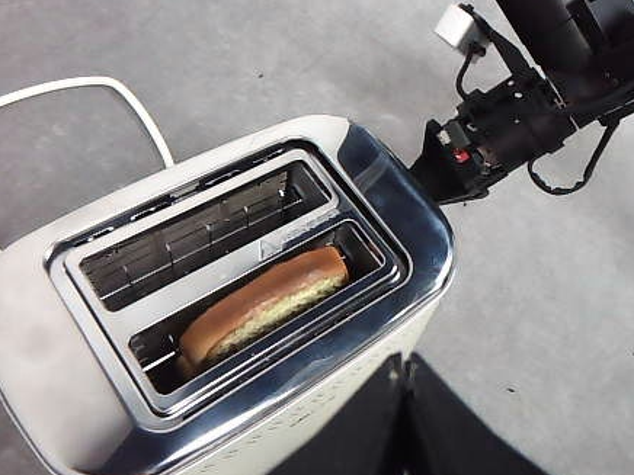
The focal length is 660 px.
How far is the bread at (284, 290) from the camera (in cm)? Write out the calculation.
Real span ≈ 10.1 cm
Edge pixels: (181, 352), (341, 257)
Span in the image = √((341 − 181)² + (352 − 257)²) = 186 px
Distance = focal length × real span / span in the image = 660 × 10.1 / 186 = 35.8 cm
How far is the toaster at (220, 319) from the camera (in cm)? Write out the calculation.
Real span ≈ 25.1 cm
Edge pixels: (15, 423), (440, 210)
Span in the image = √((440 − 15)² + (423 − 210)²) = 475 px
Distance = focal length × real span / span in the image = 660 × 25.1 / 475 = 34.9 cm
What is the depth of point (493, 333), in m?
0.581
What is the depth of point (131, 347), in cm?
33.5
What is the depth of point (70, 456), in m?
0.304
